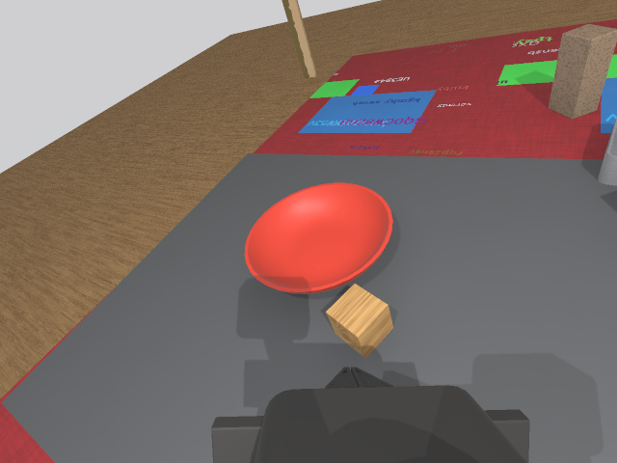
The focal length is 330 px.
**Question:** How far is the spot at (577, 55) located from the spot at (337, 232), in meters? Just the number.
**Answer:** 0.281

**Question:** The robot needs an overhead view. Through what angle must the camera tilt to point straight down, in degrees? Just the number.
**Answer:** 50

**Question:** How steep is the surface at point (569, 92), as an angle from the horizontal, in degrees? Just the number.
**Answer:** 90

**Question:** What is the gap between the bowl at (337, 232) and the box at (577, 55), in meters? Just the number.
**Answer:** 0.228

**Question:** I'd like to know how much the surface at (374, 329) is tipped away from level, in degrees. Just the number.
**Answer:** 90

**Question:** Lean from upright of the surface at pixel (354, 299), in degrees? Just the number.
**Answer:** 90

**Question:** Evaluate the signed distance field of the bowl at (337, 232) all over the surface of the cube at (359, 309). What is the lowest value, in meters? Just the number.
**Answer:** 0.005

